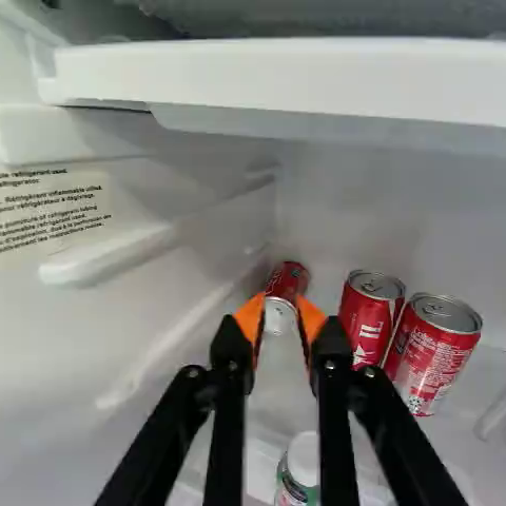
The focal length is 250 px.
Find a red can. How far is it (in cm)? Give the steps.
Position in the image: (373, 295)
Opposite edges: (338, 311), (392, 328)
Span in pixels = sqrt((392 - 338)^2 + (328 - 311)^2) = 57 px
Actual span ≈ 5.1 cm
Depth = focal length * actual span / span in pixels = 250 * 5.1 / 57 = 22.4 cm
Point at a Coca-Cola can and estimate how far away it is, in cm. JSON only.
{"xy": [436, 336], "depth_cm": 19.5}
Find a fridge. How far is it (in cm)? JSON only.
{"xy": [141, 153], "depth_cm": 13.6}
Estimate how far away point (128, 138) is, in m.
0.126
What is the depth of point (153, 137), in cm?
14.1
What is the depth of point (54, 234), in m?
0.105
